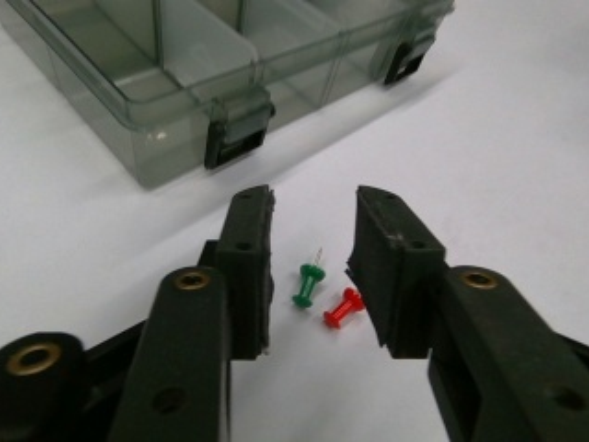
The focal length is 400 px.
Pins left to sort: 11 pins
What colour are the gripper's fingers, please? Black
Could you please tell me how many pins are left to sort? 11 pins
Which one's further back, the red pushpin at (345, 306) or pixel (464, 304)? the red pushpin at (345, 306)
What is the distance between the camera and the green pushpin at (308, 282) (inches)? 5.3 inches
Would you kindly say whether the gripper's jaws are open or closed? The gripper's jaws are open.
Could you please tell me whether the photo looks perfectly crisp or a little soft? The photo looks a little soft and grainy.
